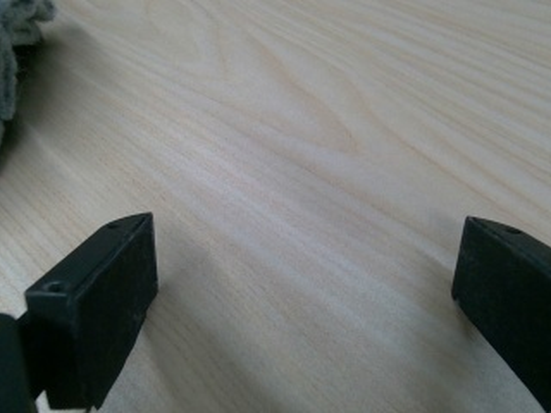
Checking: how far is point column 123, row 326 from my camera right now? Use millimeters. Roughly 72 millimeters.
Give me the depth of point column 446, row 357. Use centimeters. 9.5 centimeters, roughly.
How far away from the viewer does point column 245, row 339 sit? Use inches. About 3.8 inches.
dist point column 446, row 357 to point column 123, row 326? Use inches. That's roughly 3.1 inches.
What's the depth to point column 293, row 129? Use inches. Somewhere near 5.1 inches.
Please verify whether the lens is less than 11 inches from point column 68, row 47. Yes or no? yes
